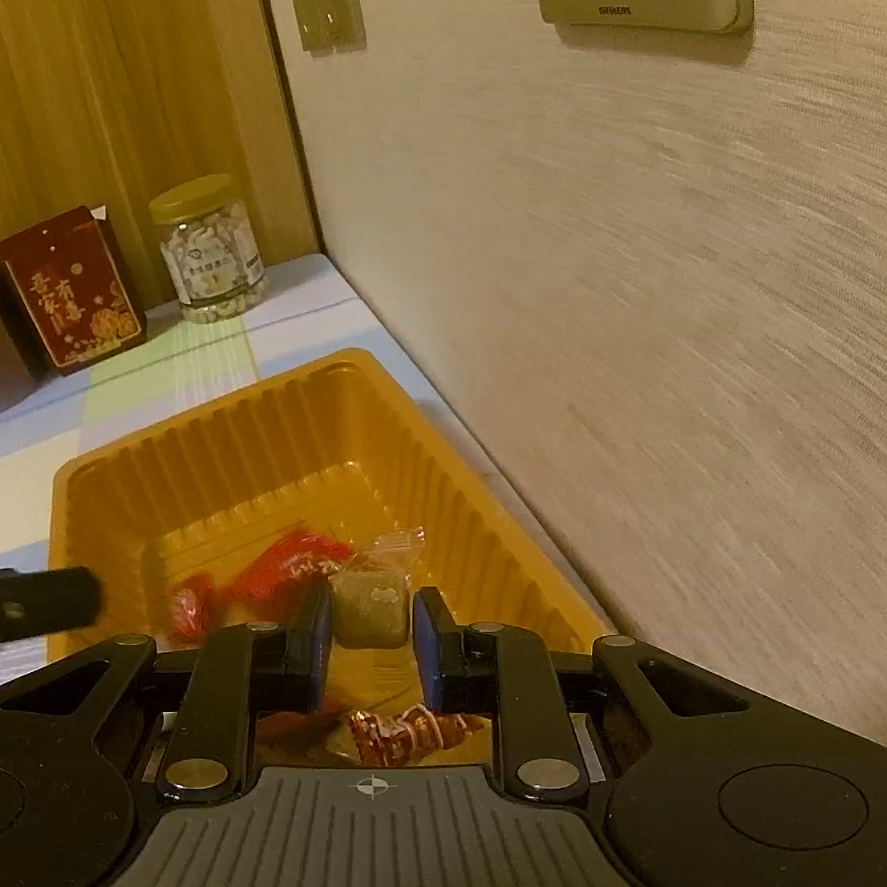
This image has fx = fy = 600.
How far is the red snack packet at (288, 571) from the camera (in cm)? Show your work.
Physical size ~ 5.5 cm
Endpoints: (251, 609), (324, 535)
Apparent size = sqrt((324 - 251)**2 + (609 - 535)**2) = 104 px
Distance = focal length * physical size / apparent size = 600 * 5.5 / 104 = 31.7 cm
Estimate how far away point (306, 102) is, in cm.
53.4
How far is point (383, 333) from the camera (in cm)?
52.4
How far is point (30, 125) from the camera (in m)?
0.506
